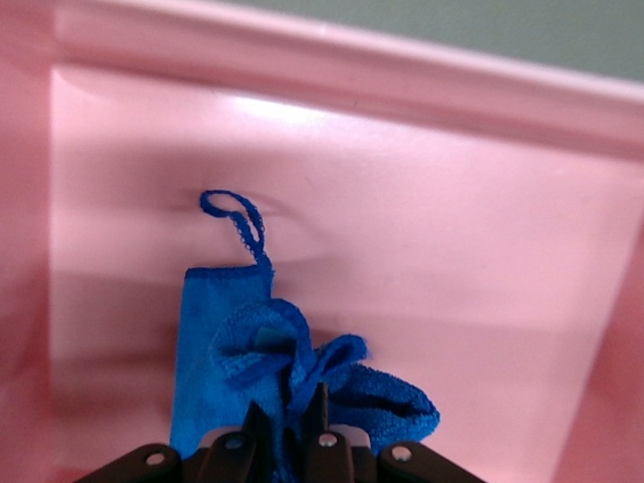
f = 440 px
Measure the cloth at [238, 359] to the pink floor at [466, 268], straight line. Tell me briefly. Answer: Estimated: 130 millimetres.
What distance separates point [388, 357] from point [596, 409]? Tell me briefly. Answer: They're about 119 millimetres apart.
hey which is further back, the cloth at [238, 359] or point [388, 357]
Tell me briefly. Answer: Point [388, 357] lies farther out.
